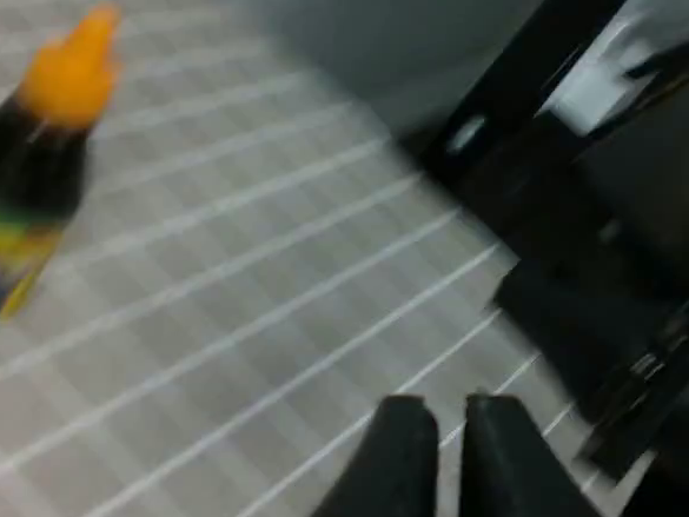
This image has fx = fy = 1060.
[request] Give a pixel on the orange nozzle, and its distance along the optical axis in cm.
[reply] x=70, y=81, 43.5 cm
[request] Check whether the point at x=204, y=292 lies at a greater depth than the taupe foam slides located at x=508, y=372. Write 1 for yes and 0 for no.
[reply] I can't find the taupe foam slides in this picture.
